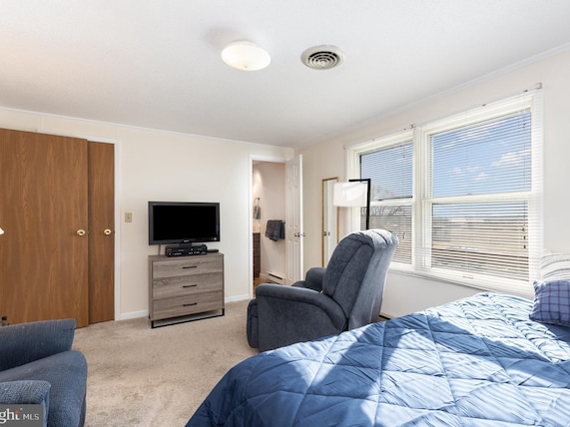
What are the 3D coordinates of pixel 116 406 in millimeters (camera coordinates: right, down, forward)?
(-1079, 1239, 1918)

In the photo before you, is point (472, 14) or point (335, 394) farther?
point (472, 14)

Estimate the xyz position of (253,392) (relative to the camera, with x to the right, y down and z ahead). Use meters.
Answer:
(-0.10, 0.59, 0.97)

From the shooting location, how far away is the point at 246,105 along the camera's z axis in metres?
2.96

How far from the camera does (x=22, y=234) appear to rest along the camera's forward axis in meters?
3.03

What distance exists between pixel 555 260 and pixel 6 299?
4.61m

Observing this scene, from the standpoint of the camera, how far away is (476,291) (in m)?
2.44

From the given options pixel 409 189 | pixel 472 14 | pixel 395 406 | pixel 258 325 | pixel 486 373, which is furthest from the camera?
pixel 409 189

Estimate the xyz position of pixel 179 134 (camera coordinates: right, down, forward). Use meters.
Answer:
(-1.40, -1.06, 3.94)

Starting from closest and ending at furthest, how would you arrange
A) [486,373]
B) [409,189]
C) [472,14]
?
[486,373]
[472,14]
[409,189]

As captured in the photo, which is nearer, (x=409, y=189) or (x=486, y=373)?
(x=486, y=373)

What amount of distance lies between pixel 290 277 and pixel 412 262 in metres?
1.94

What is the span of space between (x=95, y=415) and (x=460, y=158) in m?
3.37

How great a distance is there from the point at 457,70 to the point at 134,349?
12.1 ft

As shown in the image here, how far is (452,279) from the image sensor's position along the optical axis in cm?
261

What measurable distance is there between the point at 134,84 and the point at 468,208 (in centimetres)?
309

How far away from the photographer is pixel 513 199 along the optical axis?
2.24 meters

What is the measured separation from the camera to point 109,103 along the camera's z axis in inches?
115

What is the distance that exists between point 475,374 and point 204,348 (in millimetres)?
2341

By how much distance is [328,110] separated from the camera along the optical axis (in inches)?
123

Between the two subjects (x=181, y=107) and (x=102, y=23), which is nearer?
(x=102, y=23)

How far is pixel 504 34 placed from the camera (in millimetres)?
1801

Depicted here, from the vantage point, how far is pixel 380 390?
913mm
